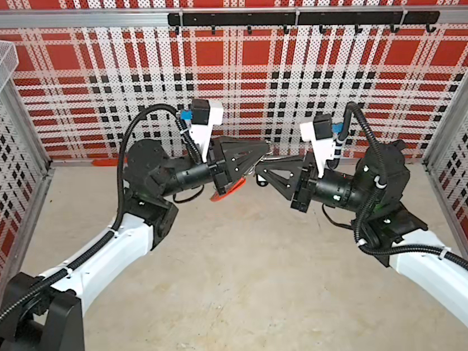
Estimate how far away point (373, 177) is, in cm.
58.6
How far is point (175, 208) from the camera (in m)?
0.674
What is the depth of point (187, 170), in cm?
65.8
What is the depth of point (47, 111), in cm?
115.2
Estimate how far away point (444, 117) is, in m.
1.162
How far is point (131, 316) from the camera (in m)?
0.934
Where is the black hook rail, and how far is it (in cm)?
(356, 19), 91.7 cm
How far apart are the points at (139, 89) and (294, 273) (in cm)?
63.4
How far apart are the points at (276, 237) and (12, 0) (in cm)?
82.8
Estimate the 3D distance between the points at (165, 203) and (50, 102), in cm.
66.8
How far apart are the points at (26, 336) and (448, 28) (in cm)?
106.6
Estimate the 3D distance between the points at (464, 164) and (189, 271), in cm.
80.6
